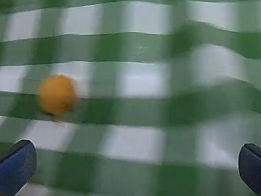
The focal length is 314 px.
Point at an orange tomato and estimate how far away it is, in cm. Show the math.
Position in the image: (57, 94)
Opposite edges: (47, 115), (66, 76)
Size in the image = √((66 - 47)² + (115 - 76)²) = 43 px
Physical size ≈ 3.2 cm
Depth = focal length × physical size / size in the image = 314 × 3.2 / 43 = 23.4 cm
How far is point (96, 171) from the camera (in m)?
0.181
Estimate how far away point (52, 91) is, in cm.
21.9
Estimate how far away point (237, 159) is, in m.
0.173
